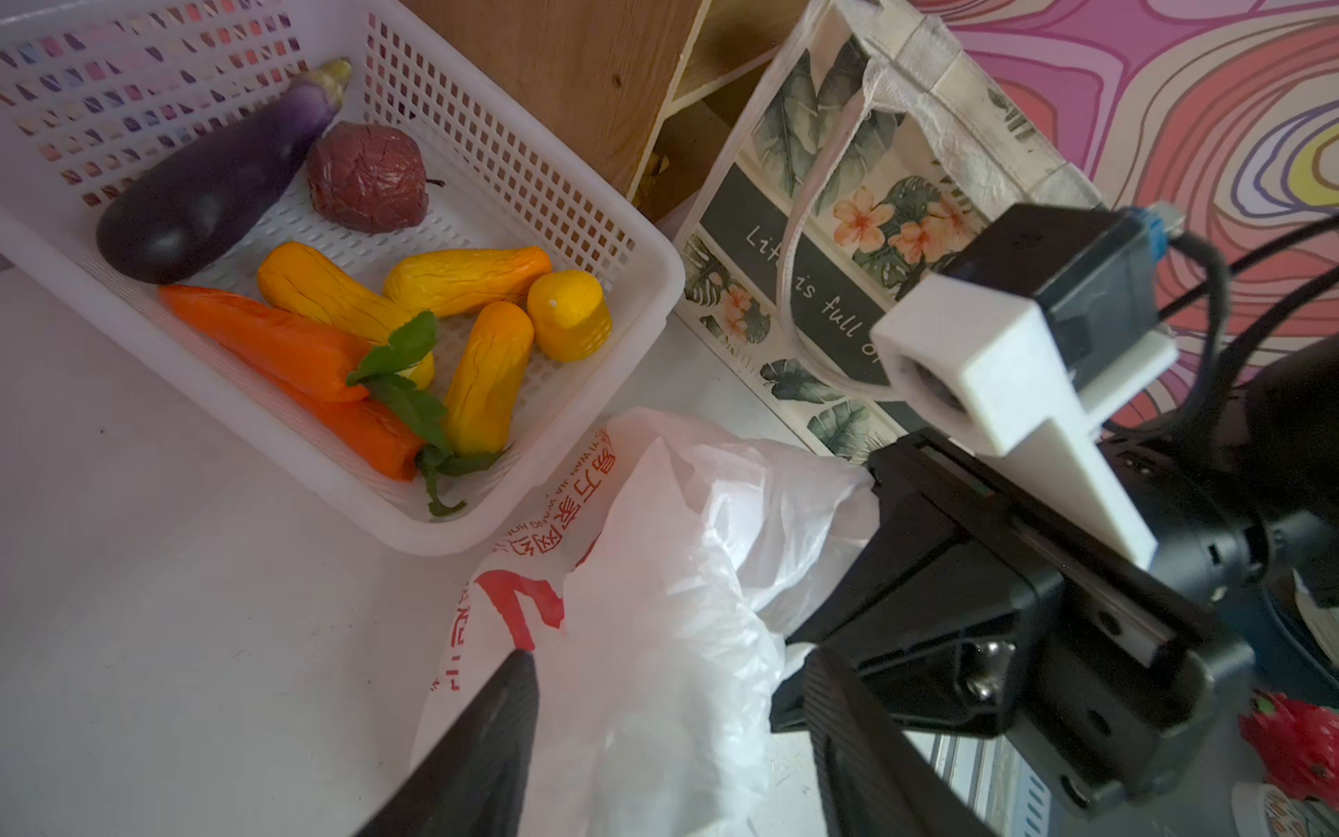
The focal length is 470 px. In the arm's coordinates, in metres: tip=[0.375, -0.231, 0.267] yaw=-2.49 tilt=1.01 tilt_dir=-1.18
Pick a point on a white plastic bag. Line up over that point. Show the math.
White plastic bag: pixel (708, 513)
Spot straight below the gripper: (516, 681)
Offset right in the image ~ 0.024 m
Offset up in the image ~ 0.042 m
Image right, in the arm's axes = (cos(yaw), sin(yaw)) = (cos(-2.49), sin(-2.49)) = (-0.795, -0.606)
Image up, in the arm's axes = (-sin(yaw), cos(yaw)) = (0.606, -0.795)
Move = offset right * image right + offset up * image up = 0.024 * (-0.795, -0.606) + 0.042 * (0.606, -0.795) = (0.006, -0.048) m
New position = tip + move = (0.375, -0.231) + (0.006, -0.048) = (0.381, -0.279) m
Length of the move = sqrt(0.006**2 + (-0.048)**2) = 0.048 m
Already lined up (within 0.02 m)? 0.048 >= 0.02, so no
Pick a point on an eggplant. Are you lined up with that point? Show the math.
Eggplant: pixel (197, 201)
Spot straight below the gripper: (516, 681)
Offset right in the image ~ -0.234 m
Offset up in the image ~ 0.246 m
Image right, in the arm's axes = (cos(yaw), sin(yaw)) = (cos(-2.49), sin(-2.49)) = (-0.795, -0.606)
Image up, in the arm's axes = (-sin(yaw), cos(yaw)) = (0.606, -0.795)
Move = offset right * image right + offset up * image up = -0.234 * (-0.795, -0.606) + 0.246 * (0.606, -0.795) = (0.335, -0.054) m
New position = tip + move = (0.375, -0.231) + (0.335, -0.054) = (0.710, -0.285) m
Length of the move = sqrt(0.335**2 + (-0.054)**2) = 0.339 m
Lined up (within 0.02 m)? 0.339 >= 0.02, so no
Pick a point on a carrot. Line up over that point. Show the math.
Carrot: pixel (304, 353)
Spot straight below the gripper: (516, 681)
Offset right in the image ~ -0.147 m
Offset up in the image ~ 0.154 m
Image right, in the arm's axes = (cos(yaw), sin(yaw)) = (cos(-2.49), sin(-2.49)) = (-0.795, -0.606)
Image up, in the arm's axes = (-sin(yaw), cos(yaw)) = (0.606, -0.795)
Move = offset right * image right + offset up * image up = -0.147 * (-0.795, -0.606) + 0.154 * (0.606, -0.795) = (0.210, -0.033) m
New position = tip + move = (0.375, -0.231) + (0.210, -0.033) = (0.585, -0.264) m
Length of the move = sqrt(0.210**2 + (-0.033)**2) = 0.213 m
Already lined up (within 0.02 m)? 0.213 >= 0.02, so no
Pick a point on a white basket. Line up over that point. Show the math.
White basket: pixel (118, 77)
Spot straight below the gripper: (516, 681)
Offset right in the image ~ -0.281 m
Offset up in the image ~ 0.299 m
Image right, in the arm's axes = (cos(yaw), sin(yaw)) = (cos(-2.49), sin(-2.49)) = (-0.795, -0.606)
Image up, in the arm's axes = (-sin(yaw), cos(yaw)) = (0.606, -0.795)
Move = offset right * image right + offset up * image up = -0.281 * (-0.795, -0.606) + 0.299 * (0.606, -0.795) = (0.405, -0.067) m
New position = tip + move = (0.375, -0.231) + (0.405, -0.067) = (0.780, -0.298) m
Length of the move = sqrt(0.405**2 + (-0.067)**2) = 0.411 m
Already lined up (within 0.02 m)? 0.411 >= 0.02, so no
